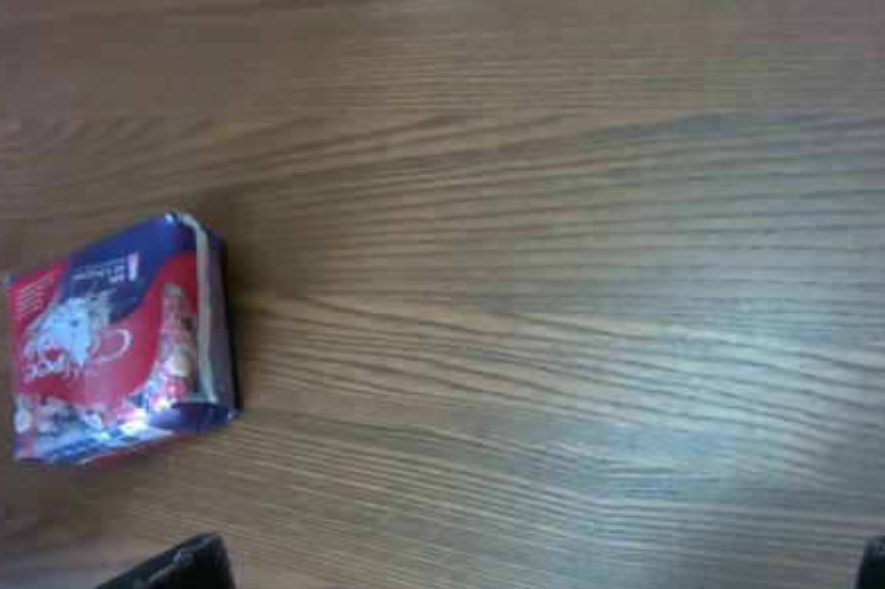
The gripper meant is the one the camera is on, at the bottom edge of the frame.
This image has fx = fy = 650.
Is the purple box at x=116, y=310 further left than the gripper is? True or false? true
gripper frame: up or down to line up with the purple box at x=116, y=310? Move the gripper down.
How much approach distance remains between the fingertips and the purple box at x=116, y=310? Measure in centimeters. It's 25.9 cm.
